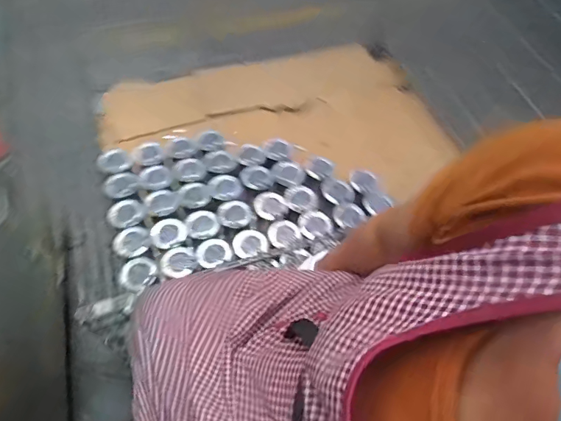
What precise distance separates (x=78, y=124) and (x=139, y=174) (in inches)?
21.21

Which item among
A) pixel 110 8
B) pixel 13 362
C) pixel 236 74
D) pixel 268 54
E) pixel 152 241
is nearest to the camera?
pixel 13 362

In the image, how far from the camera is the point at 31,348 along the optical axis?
959mm

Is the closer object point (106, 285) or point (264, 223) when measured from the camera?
point (106, 285)

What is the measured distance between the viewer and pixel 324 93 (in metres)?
1.515

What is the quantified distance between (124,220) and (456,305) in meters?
1.058

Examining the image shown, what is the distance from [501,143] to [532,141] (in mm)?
20

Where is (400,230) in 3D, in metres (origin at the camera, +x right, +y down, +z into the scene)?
(0.134, 0.022, 0.471)

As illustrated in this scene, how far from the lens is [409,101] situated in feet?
5.172

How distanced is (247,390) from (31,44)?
58.49 inches

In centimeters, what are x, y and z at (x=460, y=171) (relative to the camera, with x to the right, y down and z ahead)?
(12.6, -2.8, 29.7)

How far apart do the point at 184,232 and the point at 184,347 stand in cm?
63.6

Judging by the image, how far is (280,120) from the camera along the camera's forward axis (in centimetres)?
154.2

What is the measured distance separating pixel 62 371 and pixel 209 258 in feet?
1.421

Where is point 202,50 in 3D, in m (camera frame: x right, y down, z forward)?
(-0.352, -0.726, 1.926)

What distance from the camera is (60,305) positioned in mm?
1043

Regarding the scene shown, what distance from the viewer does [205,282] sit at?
1.996ft

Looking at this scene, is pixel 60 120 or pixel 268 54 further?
pixel 268 54

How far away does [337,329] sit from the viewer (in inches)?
13.34

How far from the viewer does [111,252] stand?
3.547 feet

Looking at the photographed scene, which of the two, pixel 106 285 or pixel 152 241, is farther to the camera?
pixel 152 241

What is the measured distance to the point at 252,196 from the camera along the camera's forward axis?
1.222 metres

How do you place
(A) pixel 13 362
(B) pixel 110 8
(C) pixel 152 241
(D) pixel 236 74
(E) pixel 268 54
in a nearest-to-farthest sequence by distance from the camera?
1. (A) pixel 13 362
2. (C) pixel 152 241
3. (D) pixel 236 74
4. (B) pixel 110 8
5. (E) pixel 268 54
